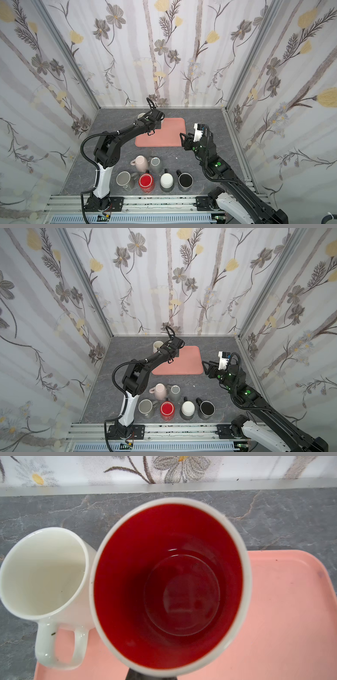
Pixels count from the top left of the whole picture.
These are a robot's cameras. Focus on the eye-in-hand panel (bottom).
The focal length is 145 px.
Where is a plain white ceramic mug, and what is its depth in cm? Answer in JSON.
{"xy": [41, 574], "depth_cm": 15.6}
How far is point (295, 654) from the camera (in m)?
0.179
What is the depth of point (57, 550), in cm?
14.9
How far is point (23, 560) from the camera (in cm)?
13.8
